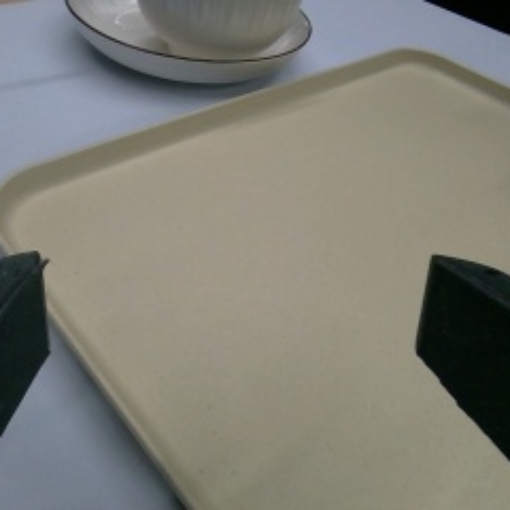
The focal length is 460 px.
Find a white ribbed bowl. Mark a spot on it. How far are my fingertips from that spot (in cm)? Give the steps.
Where the fingertips would meet: pixel (228, 285), depth: about 11.4 cm
White ribbed bowl: pixel (222, 28), depth: about 27.5 cm
Forward = object depth - fingertip depth = 27.5 - 11.4 = 16.1 cm
Right of the fingertips: about 1.0 cm
Down from the fingertips: about -14.3 cm
Distance = sqrt(forward^2 + right^2 + down^2) = sqrt(16.1^2 + 1.0^2 + (-14.3)^2) = 21.6 cm
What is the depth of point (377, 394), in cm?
17.3
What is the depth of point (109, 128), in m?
0.276
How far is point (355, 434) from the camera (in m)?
0.161
